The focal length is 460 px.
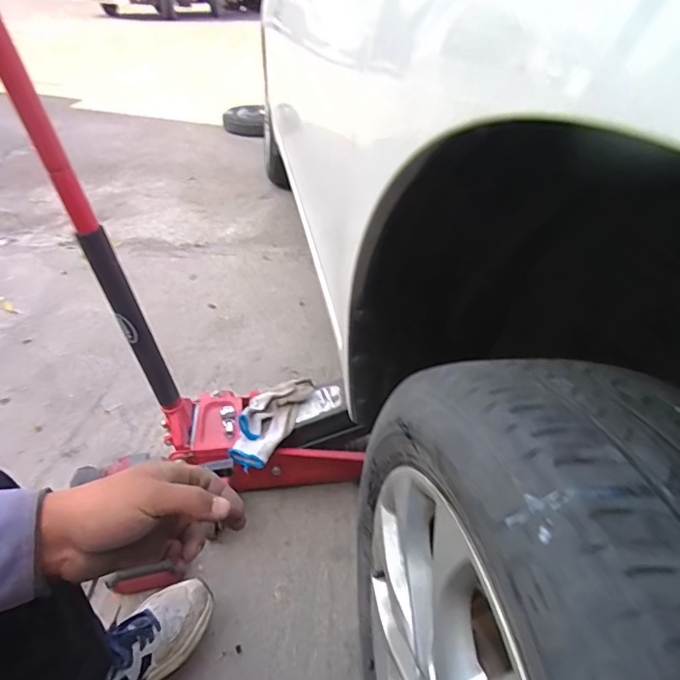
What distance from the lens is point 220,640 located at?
751mm

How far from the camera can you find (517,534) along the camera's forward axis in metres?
0.248

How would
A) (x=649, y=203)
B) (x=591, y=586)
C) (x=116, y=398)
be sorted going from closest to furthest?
(x=591, y=586) < (x=649, y=203) < (x=116, y=398)

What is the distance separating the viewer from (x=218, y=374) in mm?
1287

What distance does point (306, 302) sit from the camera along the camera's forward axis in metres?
1.606

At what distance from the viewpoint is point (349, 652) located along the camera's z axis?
745 millimetres

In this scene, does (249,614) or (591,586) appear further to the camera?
(249,614)

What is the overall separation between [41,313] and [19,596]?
1.431 metres

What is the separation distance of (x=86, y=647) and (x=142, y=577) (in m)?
0.264

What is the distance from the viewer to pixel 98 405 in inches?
46.34

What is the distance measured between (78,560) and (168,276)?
1.539 metres

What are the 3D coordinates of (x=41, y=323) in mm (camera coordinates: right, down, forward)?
(-949, -53, 1472)

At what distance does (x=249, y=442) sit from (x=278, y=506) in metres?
0.163

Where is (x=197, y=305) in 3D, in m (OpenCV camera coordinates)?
(-0.486, -0.118, 1.575)

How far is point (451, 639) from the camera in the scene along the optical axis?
369 millimetres

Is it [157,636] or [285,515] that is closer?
[157,636]

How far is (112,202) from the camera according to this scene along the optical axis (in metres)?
2.423

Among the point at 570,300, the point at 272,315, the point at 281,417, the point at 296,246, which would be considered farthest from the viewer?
the point at 296,246

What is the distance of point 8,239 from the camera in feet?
6.642

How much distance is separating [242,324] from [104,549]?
1.198 metres

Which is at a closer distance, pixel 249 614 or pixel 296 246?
pixel 249 614

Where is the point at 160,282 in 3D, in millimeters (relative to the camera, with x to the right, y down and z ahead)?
(-661, -212, 1700)

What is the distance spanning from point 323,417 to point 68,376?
30.60 inches
